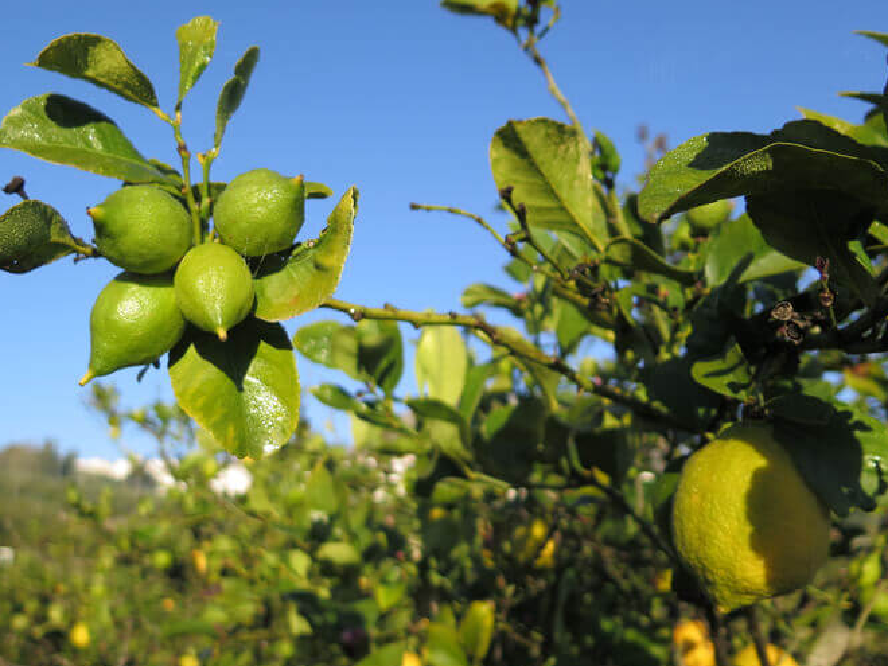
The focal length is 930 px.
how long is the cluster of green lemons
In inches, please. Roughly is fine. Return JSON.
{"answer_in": 5}
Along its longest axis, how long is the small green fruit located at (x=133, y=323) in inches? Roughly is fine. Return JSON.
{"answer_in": 2}
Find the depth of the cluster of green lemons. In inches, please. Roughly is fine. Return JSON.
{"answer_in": 14}
